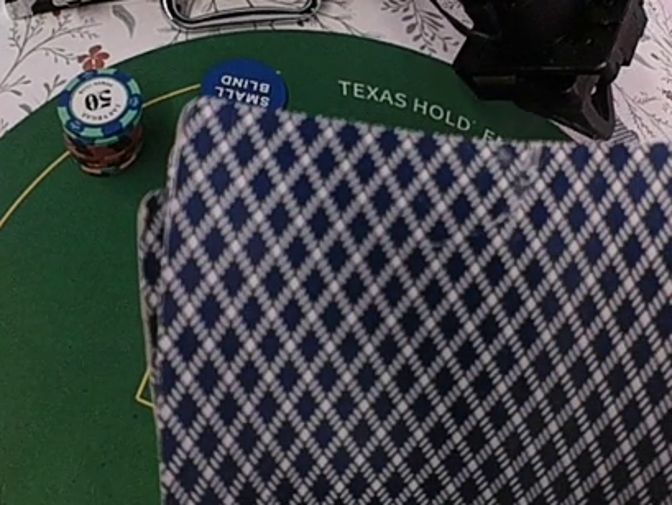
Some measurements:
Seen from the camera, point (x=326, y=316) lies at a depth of 2 inches.
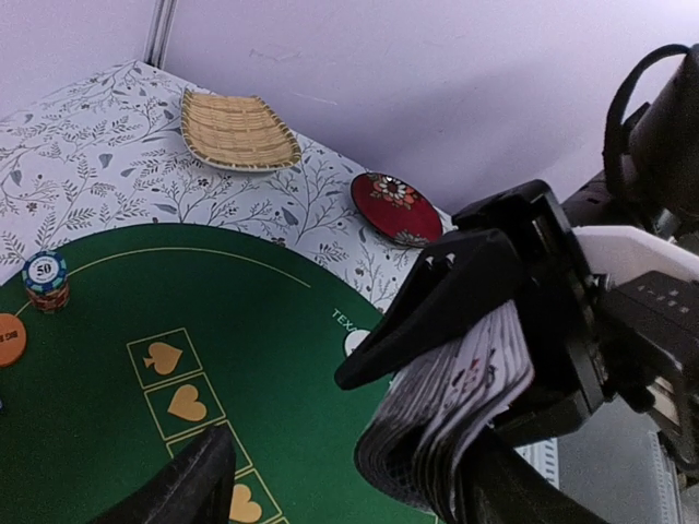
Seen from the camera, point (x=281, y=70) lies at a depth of 24 inches.
